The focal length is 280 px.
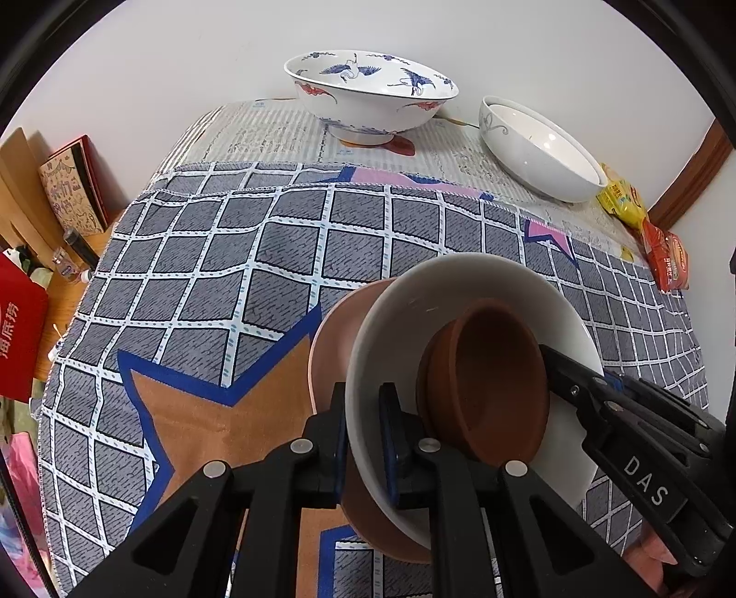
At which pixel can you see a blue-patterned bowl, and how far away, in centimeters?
[368,92], 16.8 centimeters

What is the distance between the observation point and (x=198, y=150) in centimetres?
22.5

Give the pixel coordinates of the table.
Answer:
(275, 137)

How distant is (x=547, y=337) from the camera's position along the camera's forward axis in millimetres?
123

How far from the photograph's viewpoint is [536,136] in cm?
30.5

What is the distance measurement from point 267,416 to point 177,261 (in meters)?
0.125

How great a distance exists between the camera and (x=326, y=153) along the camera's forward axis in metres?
0.243

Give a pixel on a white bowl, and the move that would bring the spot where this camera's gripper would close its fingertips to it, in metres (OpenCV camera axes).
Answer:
(538, 152), offset (0.178, -0.205, 0.078)

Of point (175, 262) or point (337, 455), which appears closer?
point (337, 455)

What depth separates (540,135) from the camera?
301mm

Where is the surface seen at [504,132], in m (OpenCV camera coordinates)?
(0.151, -0.201, 0.225)

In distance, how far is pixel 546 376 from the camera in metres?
0.114

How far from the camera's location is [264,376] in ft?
0.444

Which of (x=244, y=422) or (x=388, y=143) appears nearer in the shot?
(x=244, y=422)

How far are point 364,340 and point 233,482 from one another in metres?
0.059

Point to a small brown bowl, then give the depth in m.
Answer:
(487, 382), 0.117 m

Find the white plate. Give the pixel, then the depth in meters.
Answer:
[460, 294], 0.120 meters

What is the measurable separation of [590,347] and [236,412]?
0.580ft

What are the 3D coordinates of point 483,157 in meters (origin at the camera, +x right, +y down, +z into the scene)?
(0.152, -0.207, 0.292)

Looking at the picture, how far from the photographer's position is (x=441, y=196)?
0.676ft

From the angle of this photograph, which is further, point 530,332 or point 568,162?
point 568,162

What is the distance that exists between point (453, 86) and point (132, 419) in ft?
1.268

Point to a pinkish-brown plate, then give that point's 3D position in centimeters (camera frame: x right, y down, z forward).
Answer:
(331, 349), at (-1.2, 1.2, 11.1)
